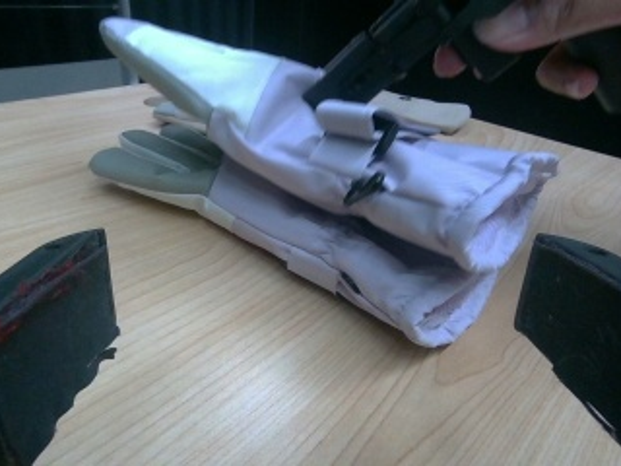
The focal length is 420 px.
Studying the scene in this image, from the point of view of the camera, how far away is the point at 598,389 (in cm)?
7.8

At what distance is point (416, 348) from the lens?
18.1 cm

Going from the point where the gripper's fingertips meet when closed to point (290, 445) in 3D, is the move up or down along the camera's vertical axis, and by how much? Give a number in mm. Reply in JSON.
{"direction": "down", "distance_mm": 62}

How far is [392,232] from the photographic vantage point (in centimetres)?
17.6

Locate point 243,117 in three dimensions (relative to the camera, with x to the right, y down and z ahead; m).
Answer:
(-0.031, -0.052, 0.189)

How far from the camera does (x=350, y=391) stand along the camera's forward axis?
15.8 cm

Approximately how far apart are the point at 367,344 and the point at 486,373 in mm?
47

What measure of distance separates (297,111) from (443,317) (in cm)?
11.3

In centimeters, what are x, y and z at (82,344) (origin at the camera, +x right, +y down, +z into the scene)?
(-4.2, 2.1, 7.5)

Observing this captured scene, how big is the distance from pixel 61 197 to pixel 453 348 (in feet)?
0.792

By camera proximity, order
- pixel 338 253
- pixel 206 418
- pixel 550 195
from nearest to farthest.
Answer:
pixel 206 418 → pixel 338 253 → pixel 550 195

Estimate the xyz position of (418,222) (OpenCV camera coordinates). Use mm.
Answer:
(41, -4, 165)

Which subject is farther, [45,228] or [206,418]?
[45,228]

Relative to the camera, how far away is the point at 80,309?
7.4 cm

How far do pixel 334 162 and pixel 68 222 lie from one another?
0.161 meters

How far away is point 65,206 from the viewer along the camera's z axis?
0.247 meters

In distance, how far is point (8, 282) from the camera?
0.203 feet

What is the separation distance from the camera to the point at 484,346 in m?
0.187

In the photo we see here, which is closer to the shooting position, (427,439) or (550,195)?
(427,439)

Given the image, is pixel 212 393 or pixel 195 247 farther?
pixel 195 247

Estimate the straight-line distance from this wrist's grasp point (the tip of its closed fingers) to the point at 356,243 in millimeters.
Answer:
80

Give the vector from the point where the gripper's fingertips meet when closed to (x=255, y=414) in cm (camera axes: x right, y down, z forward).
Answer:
(-1.9, 5.6, 3.1)

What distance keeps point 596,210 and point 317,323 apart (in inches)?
9.58

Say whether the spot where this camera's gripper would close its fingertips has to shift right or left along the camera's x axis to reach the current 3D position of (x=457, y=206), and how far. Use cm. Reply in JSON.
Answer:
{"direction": "right", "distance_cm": 5.3}

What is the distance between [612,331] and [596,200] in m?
0.304

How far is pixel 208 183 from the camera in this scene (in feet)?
0.770

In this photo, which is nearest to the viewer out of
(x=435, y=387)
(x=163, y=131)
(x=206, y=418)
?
(x=206, y=418)
